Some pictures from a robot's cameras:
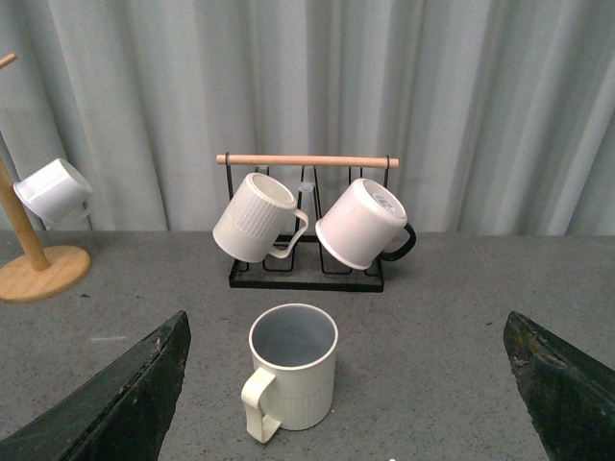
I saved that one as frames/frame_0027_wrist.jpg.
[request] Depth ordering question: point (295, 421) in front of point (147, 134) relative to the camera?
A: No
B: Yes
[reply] B
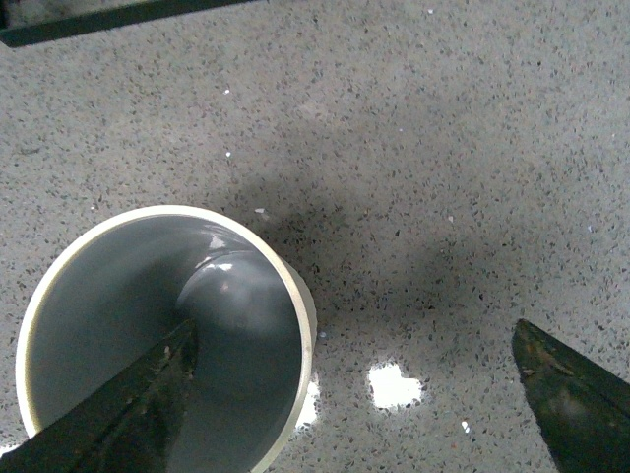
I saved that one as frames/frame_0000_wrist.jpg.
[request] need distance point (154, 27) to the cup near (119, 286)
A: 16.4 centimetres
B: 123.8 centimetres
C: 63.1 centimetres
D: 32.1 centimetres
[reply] A
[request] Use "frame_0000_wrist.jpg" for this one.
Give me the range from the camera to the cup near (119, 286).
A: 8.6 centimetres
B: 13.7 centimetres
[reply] B
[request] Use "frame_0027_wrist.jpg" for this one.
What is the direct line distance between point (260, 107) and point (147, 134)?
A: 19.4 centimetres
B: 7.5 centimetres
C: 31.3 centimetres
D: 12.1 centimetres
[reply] A
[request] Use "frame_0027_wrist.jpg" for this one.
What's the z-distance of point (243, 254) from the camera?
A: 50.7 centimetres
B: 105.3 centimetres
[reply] A
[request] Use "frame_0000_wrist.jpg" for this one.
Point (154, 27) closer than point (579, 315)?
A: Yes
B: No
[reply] B
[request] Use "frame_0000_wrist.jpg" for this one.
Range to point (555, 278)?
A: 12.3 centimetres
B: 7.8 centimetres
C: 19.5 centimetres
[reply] C
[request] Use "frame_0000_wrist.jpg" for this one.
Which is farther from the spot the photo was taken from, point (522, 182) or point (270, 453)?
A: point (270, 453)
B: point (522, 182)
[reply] B
